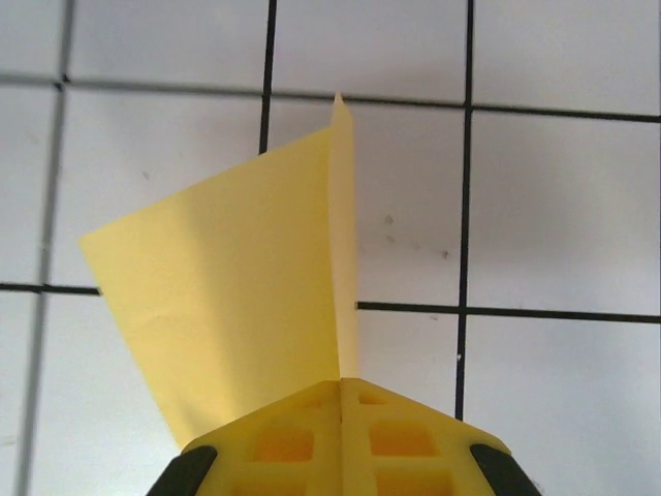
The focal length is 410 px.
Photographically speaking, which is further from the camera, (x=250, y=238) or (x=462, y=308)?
(x=462, y=308)

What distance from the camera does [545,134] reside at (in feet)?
0.662

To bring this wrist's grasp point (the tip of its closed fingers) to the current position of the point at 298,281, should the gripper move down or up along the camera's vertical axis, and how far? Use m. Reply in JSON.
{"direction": "up", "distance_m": 0.027}

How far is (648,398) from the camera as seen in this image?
19.5 cm

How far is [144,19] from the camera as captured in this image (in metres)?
0.200

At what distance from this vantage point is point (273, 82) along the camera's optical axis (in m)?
0.199

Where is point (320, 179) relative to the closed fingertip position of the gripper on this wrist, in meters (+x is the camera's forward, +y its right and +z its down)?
(0.011, -0.004, -0.053)

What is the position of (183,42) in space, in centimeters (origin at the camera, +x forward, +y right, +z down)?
(19.9, -7.2, -10.3)

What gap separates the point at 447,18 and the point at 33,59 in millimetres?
205

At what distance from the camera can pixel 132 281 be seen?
0.349 ft

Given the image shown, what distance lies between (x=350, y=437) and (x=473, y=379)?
0.146m

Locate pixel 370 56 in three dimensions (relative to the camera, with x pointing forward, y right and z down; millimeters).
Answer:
(202, 20, -97)

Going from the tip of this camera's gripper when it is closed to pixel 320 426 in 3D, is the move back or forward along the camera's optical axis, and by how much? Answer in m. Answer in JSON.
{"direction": "back", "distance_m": 0.023}

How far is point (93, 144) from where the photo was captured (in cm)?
19.5

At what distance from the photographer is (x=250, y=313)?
10.7 cm

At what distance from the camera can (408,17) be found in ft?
0.667

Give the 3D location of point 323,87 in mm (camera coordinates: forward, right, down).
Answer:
(200, -3, -81)

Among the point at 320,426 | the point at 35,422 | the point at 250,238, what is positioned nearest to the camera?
the point at 320,426

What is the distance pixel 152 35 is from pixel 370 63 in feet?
0.356

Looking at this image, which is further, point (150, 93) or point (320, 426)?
point (150, 93)

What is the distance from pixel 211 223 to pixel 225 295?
19 millimetres

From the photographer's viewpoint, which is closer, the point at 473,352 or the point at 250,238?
the point at 250,238

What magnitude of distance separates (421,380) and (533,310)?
0.064m

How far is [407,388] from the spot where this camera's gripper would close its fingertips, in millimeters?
109

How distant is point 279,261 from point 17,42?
0.196 metres

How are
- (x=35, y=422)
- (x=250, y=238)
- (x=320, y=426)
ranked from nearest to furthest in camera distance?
(x=320, y=426) < (x=250, y=238) < (x=35, y=422)

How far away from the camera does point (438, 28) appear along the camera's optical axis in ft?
0.668
